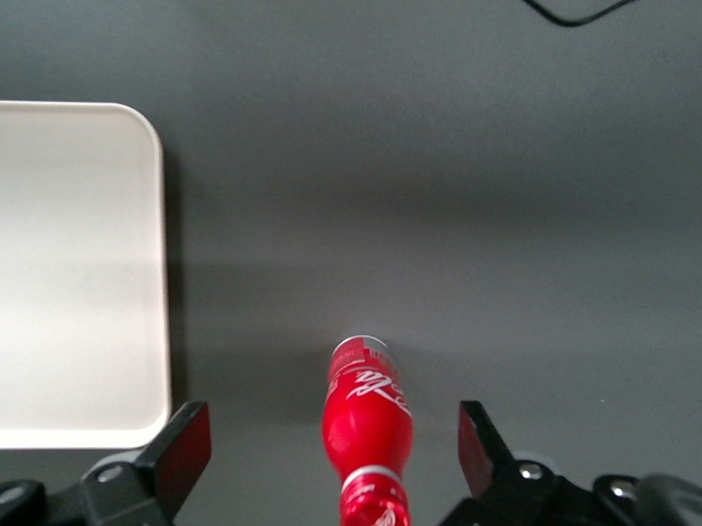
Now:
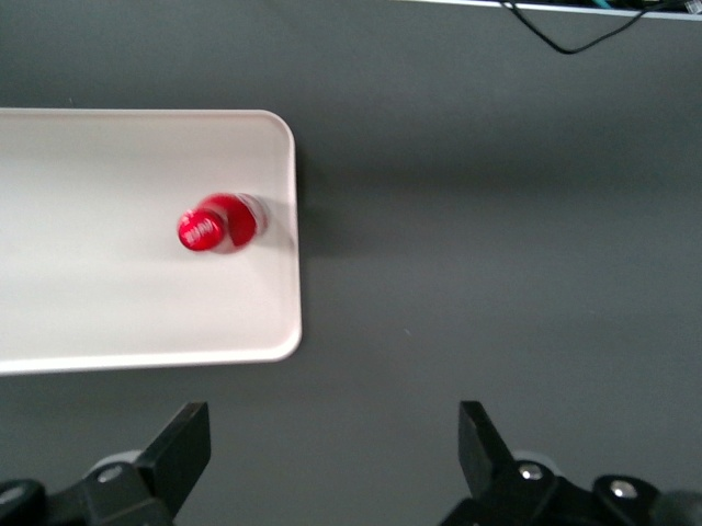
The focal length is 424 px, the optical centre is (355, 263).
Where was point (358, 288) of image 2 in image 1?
[252, 351]
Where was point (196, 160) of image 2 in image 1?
[36, 168]
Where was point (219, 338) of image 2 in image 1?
[62, 408]
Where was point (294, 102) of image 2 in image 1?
[170, 93]
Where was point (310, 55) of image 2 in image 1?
[194, 29]
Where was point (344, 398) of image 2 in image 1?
[232, 502]
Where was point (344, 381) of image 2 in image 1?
[232, 479]
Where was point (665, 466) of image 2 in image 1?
out of view
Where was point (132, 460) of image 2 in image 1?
on the gripper
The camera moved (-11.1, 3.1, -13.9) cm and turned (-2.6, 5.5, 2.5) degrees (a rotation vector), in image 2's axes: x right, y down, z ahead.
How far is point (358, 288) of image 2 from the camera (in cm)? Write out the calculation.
Same point in image 1: (252, 351)
Lens distortion: small
Without the rotation = (252, 351) rotated by (2.6, -5.5, -2.5) degrees = (212, 339)
Parallax in x = 212 - 358 = -146 px
Pixels from centre = 212 - 355 = -143 px
Depth = (focal length · move right - pixels from centre · move ahead) / parallax = (424 · (-11.1) - (-143) · (-13.9)) / (-146) = (-4706.4 - 1987.7) / (-146) = -6694.1 / (-146) = 45.9 cm
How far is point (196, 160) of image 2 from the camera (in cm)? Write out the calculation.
Same point in image 1: (36, 168)
Lens distortion: small
Without the rotation = (36, 168) rotated by (2.6, -5.5, -2.5) degrees = (-42, 155)
Parallax in x = -42 - 196 = -238 px
Pixels from centre = -42 - 355 = -397 px
Depth = (focal length · move right - pixels from centre · move ahead) / parallax = (424 · (-11.1) - (-397) · (-13.9)) / (-238) = (-4706.4 - 5518.3) / (-238) = -10224.7 / (-238) = 43.0 cm
